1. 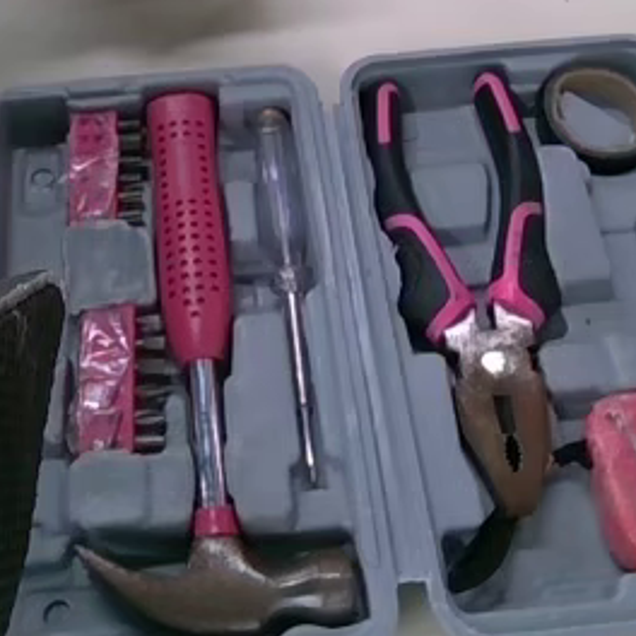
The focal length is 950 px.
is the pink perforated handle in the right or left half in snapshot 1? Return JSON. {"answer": "left"}
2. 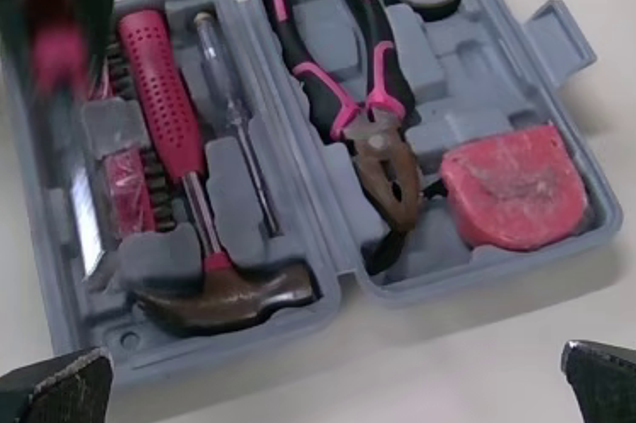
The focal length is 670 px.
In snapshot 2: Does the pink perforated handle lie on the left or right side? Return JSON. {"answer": "left"}
